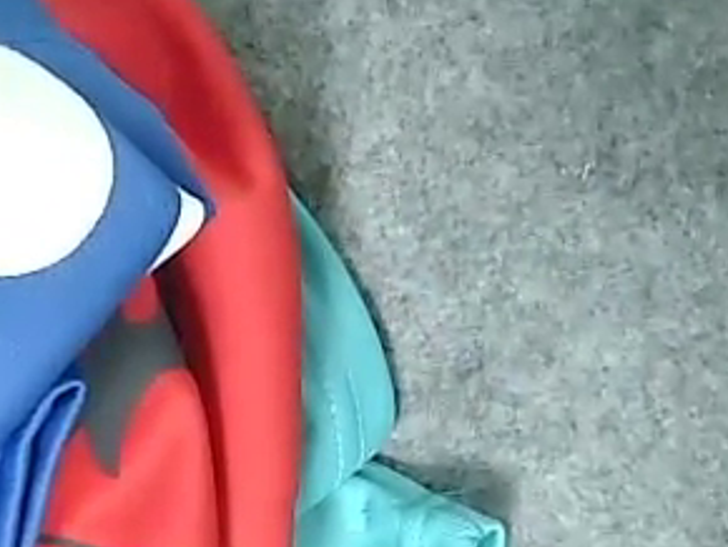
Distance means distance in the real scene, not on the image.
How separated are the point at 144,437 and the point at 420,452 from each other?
7.2 centimetres

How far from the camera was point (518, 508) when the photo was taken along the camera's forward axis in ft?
0.806

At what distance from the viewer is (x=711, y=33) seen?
23.8cm

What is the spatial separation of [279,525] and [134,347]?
0.046 metres

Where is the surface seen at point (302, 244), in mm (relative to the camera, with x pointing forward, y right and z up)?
(243, -13, 6)

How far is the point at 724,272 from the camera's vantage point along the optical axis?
0.238 m

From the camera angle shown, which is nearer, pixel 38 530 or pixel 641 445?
pixel 38 530

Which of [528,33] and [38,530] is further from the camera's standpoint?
[528,33]

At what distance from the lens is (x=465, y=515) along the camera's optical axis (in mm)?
233

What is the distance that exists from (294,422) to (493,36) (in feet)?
0.301

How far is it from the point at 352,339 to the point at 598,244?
0.056 m

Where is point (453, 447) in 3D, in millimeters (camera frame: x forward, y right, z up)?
(247, 20, -38)

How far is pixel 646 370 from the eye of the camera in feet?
0.791

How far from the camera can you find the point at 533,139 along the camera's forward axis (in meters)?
0.244

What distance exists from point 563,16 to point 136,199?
0.111 metres

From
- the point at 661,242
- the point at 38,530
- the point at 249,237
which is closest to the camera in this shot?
the point at 38,530

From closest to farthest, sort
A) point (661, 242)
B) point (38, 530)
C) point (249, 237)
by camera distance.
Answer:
point (38, 530), point (249, 237), point (661, 242)

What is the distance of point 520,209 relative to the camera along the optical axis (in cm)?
24.4

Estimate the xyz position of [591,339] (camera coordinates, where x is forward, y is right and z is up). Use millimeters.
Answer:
(243, 49, -14)

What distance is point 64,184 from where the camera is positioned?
166 mm

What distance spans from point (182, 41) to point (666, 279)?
0.110 meters

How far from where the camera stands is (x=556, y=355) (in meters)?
0.244

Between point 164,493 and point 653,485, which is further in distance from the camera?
point 653,485
